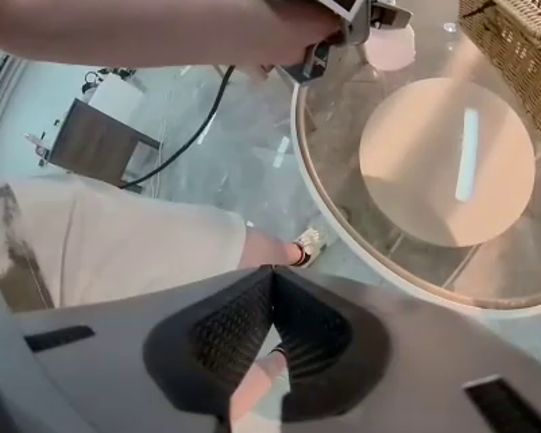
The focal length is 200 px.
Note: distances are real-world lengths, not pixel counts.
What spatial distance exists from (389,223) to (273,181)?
564mm

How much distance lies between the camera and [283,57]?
17.5 centimetres

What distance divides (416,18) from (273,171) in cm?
77.7

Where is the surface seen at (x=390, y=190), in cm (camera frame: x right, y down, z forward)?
(29.7, -5.4, 46.1)

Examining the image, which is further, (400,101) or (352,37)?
(400,101)

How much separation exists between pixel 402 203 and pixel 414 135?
184mm

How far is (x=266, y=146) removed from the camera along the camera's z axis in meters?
0.975

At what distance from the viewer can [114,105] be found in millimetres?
2433

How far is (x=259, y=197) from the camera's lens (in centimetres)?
94.8

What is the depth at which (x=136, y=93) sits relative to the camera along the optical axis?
2.568m

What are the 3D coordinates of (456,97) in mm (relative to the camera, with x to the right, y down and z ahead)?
(506, -289, 366)

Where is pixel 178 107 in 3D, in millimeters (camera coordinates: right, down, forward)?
(-868, -976, 1615)

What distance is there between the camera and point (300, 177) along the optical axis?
0.849 m

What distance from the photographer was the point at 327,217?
10.88 inches

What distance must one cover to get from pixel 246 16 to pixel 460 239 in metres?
0.555

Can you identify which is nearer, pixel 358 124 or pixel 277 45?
pixel 277 45

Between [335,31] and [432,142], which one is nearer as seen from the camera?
[335,31]

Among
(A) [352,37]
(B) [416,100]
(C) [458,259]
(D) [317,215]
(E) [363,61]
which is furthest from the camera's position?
(D) [317,215]

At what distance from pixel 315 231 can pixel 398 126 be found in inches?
18.42

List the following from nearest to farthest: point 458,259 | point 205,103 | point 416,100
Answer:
point 416,100
point 458,259
point 205,103

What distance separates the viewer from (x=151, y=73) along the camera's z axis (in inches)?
99.55

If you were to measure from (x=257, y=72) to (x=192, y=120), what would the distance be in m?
1.084

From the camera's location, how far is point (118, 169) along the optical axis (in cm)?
140.8
